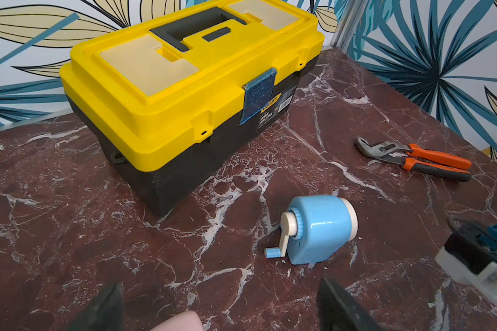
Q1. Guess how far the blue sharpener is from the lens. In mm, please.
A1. 285

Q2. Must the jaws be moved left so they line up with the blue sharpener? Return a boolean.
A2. false

